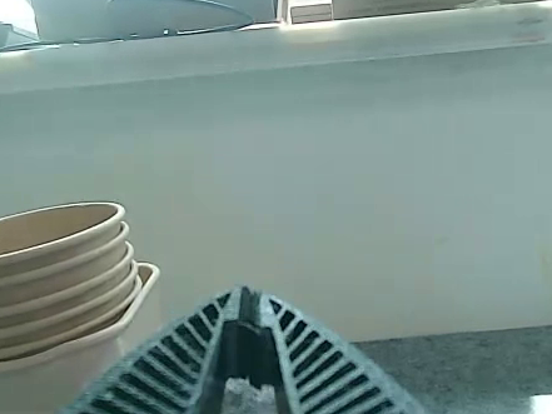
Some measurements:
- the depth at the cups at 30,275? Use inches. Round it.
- 7 inches.
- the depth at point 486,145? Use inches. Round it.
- 18 inches.
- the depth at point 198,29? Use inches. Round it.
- 17 inches.
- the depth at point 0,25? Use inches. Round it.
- 18 inches.
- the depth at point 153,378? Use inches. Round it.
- 4 inches.
